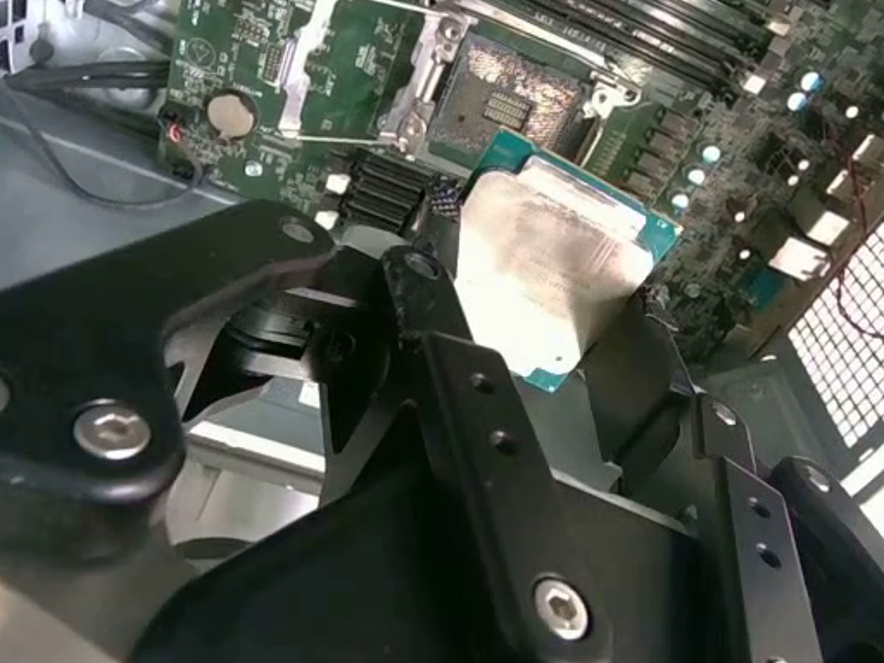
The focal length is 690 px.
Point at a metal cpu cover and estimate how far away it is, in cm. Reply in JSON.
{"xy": [556, 246], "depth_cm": 14.4}
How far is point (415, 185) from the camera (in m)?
0.326
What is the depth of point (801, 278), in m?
0.321
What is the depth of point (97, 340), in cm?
6.7
